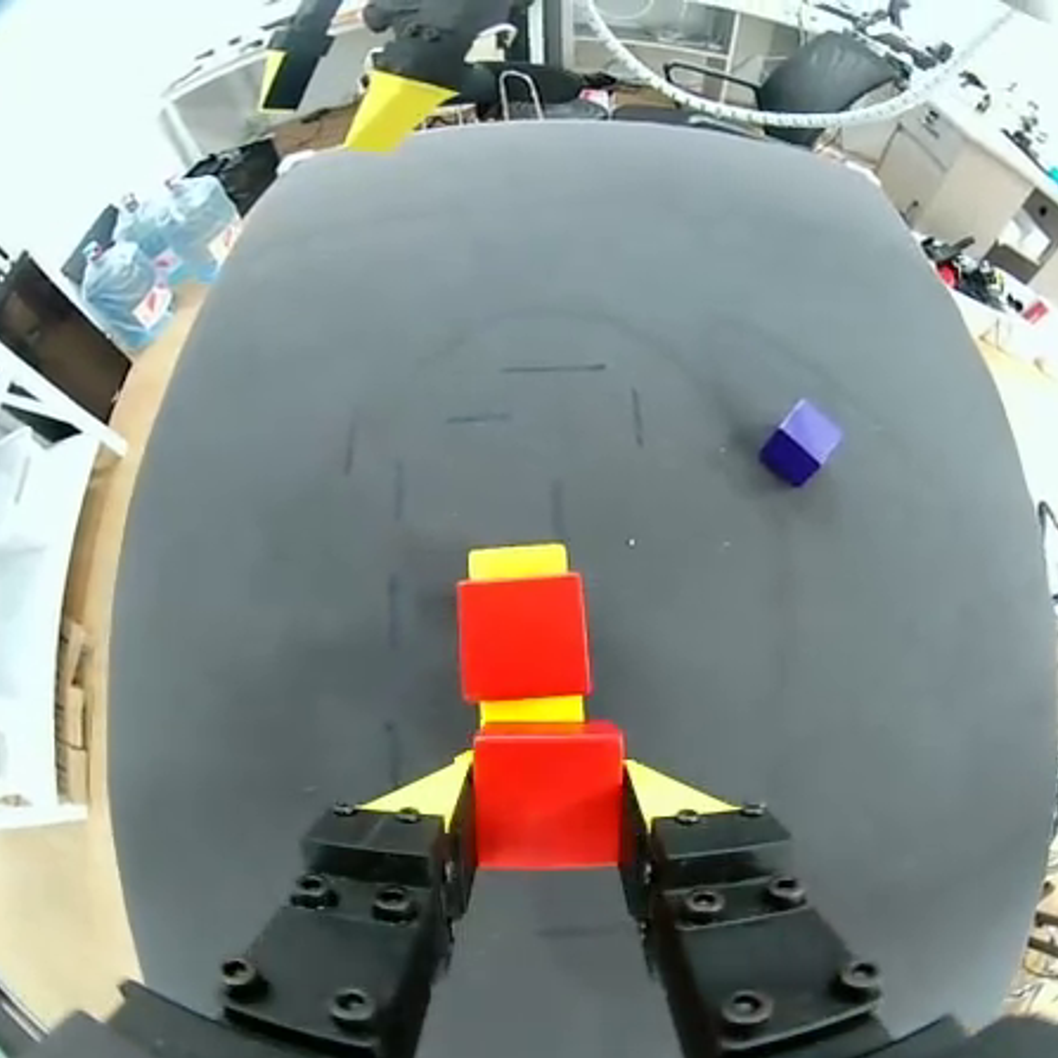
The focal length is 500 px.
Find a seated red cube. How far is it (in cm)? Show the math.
Location: (524, 637)
Opposite edges: (460, 642), (586, 633)
Size in pixels = √((586 − 460)² + (642 − 633)²) = 126 px
Actual size ≈ 3.0 cm
Depth = focal length × actual size ÷ size in pixels = 500 × 3.0 ÷ 126 = 11.9 cm
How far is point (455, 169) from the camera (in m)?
0.334
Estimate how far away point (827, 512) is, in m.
0.248
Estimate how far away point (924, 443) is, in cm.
26.0
